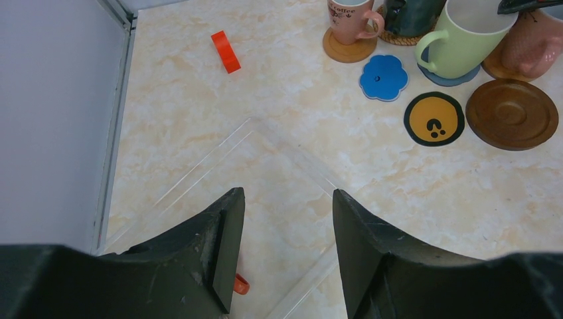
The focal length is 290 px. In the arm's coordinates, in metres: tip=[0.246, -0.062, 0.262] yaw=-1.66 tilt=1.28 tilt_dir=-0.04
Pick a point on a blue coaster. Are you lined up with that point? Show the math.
Blue coaster: pixel (384, 79)
Where the gripper would land if lowered vertically: (313, 250)
Error right in the picture ≈ 0.121 m
Error up in the picture ≈ 0.255 m
Picture right, in the arm's axes = (cos(yaw), sin(yaw)) = (cos(-1.66), sin(-1.66)) = (-0.089, -0.996)
Picture up, in the arm's axes = (-sin(yaw), cos(yaw)) = (0.996, -0.089)
Move = error right × picture right + error up × picture up = 0.121 × (-0.089, -0.996) + 0.255 × (0.996, -0.089) = (0.243, -0.143) m
New position = tip + move = (0.246, -0.062) + (0.243, -0.143) = (0.489, -0.205) m
Distance to move = √(0.243² + (-0.143)²) = 0.282 m
Lined up (within 0.02 m)? 0.282 ≥ 0.02, so no
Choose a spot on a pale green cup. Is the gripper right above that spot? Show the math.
Pale green cup: pixel (475, 40)
Where the gripper would land if lowered vertically: (313, 250)
Error right in the picture ≈ 0.211 m
Error up in the picture ≈ 0.231 m
Picture right, in the arm's axes = (cos(yaw), sin(yaw)) = (cos(-1.66), sin(-1.66)) = (-0.089, -0.996)
Picture up, in the arm's axes = (-sin(yaw), cos(yaw)) = (0.996, -0.089)
Move = error right × picture right + error up × picture up = 0.211 × (-0.089, -0.996) + 0.231 × (0.996, -0.089) = (0.211, -0.231) m
New position = tip + move = (0.246, -0.062) + (0.211, -0.231) = (0.457, -0.293) m
Distance to move = √(0.211² + (-0.231)²) = 0.313 m
Lined up (within 0.02 m)? 0.313 ≥ 0.02, so no
